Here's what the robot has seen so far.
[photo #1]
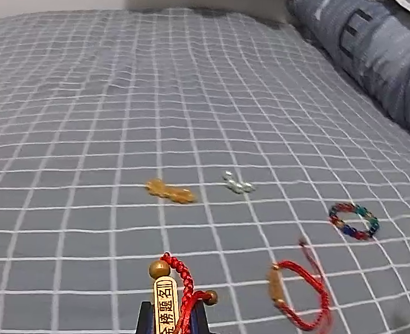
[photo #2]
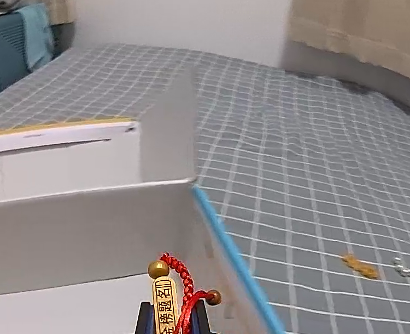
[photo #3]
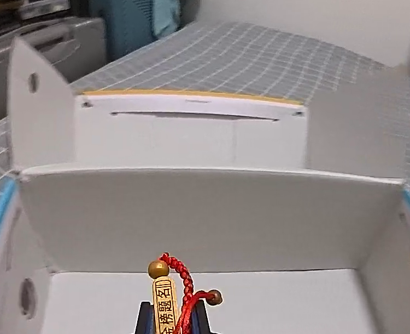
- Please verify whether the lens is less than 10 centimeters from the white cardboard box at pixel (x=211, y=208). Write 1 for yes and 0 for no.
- 0
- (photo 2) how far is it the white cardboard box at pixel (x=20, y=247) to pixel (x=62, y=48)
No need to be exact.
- From the white cardboard box at pixel (x=20, y=247) to pixel (x=62, y=48) it is 124 centimeters.
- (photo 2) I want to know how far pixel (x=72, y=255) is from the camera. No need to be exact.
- From where the picture was taken, pixel (x=72, y=255) is about 30 centimeters away.
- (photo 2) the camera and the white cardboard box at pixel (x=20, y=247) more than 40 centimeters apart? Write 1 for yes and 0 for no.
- 0
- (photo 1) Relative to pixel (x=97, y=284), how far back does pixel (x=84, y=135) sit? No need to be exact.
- Along the optical axis, pixel (x=84, y=135) is offset behind pixel (x=97, y=284) by 21 centimeters.
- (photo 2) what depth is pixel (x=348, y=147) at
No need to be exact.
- From where the picture was taken, pixel (x=348, y=147) is about 84 centimeters away.
